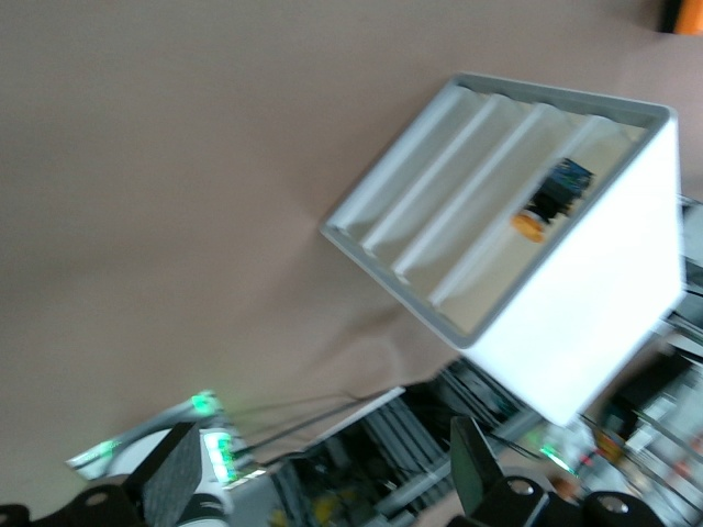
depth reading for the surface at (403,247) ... 506 mm
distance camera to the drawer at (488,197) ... 479 mm
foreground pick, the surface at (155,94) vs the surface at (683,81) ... the surface at (155,94)
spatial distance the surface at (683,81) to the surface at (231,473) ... 1139 mm
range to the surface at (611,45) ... 693 mm
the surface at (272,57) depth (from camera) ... 441 mm
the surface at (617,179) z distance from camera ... 358 mm
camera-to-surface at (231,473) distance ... 711 mm
